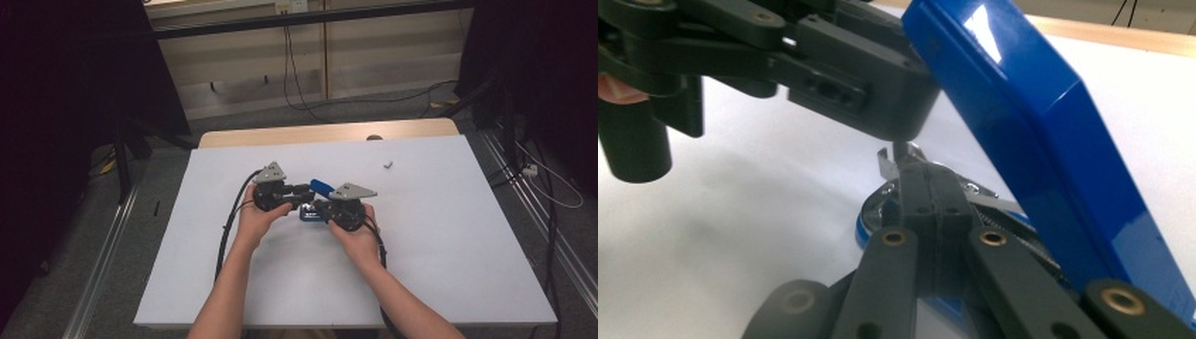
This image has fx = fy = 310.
Of the raised lid located at (x=1022, y=120) and the spot at pixel (x=774, y=117), which one is farther from the camera? The spot at pixel (x=774, y=117)
distance from camera to the spot at pixel (x=613, y=213)? Write numbers in words. Eighteen centimetres
How far away does the spot at pixel (x=809, y=131) sit from the point where this was shot? Write numbers in words. Twenty-two centimetres
